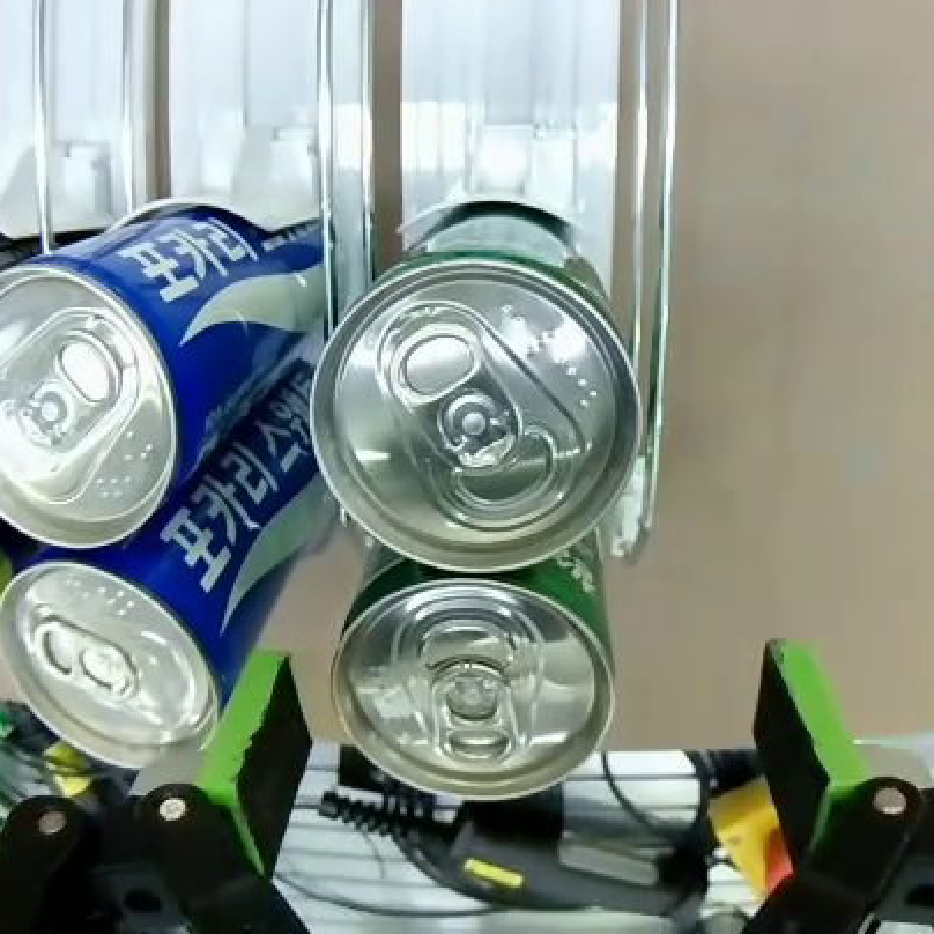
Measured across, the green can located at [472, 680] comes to 5 cm.
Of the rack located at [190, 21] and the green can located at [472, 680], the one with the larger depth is the rack.
